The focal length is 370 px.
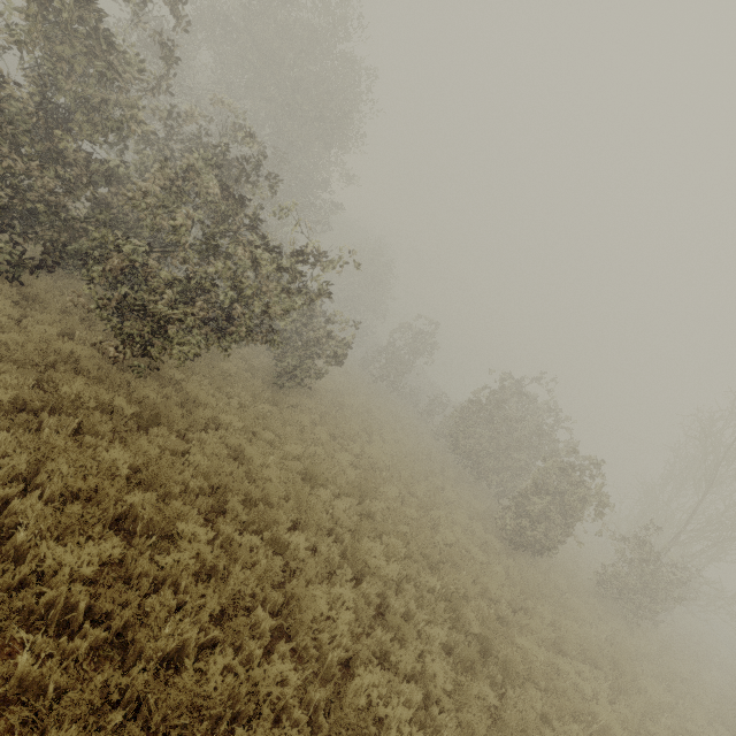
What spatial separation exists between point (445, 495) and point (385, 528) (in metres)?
6.72

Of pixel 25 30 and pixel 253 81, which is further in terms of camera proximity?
pixel 253 81

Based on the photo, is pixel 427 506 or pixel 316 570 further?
pixel 427 506

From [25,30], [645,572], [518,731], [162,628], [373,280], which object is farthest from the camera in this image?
[373,280]

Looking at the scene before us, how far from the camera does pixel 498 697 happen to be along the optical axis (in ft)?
22.5

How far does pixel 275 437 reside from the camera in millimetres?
10594

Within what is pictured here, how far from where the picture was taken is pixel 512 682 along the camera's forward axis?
703 centimetres

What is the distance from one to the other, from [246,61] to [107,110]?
51.7ft

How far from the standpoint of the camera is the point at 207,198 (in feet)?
26.0

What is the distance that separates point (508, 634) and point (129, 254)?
1171 cm

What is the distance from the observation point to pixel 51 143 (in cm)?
831

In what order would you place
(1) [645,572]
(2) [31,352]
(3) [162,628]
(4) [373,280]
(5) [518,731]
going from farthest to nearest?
(4) [373,280] → (1) [645,572] → (2) [31,352] → (5) [518,731] → (3) [162,628]

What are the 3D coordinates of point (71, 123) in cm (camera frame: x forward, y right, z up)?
(878, -707, 583)

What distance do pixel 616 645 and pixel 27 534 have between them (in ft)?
50.7

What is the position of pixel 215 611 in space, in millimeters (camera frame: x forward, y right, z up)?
(4551, -1884, -3008)

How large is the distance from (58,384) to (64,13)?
21.8ft

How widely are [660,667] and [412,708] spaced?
13.0 meters

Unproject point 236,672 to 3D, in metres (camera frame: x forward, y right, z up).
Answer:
(4.06, -1.45, -3.35)

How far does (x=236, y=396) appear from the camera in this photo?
38.1ft

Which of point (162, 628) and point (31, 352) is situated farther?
point (31, 352)

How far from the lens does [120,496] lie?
209 inches

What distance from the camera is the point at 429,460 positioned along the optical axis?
19734 mm
